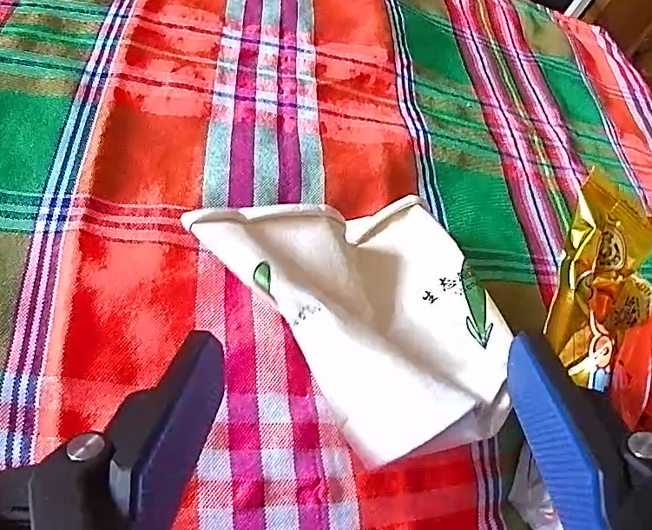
Input: What's the z-distance of the spot at <565, 423> from the camera? I need it in millimeters. Just the number.
Output: 81
Input: What's the camera depth reading for the spot at <301, 153>? I need it in millimeters. Just the number.
Output: 195
Input: Estimate the camera's range to the spot at <434, 18>. I need it in millimeters. Just the number.
Output: 292
Input: Let me check the distance from the spot at <301, 153> to the spot at <565, 423>. I need it in millimeters. Just the number.
Output: 142
Input: distance from camera to the spot at <166, 26>? I need it in millimeters. Just the number.
Output: 204
Input: I'd like the distance from the camera to the spot at <69, 109>. I need it in millimeters. Just the number.
Output: 168
Input: Not the pixel distance, the real one: how far is the spot at <40, 188> from the spot at <434, 18>? I need it in millimeters. Just the number.
Output: 245
Input: How far are the spot at <69, 109> and the spot at <166, 26> from each other? I need it in millimeters. Just the number.
Output: 63
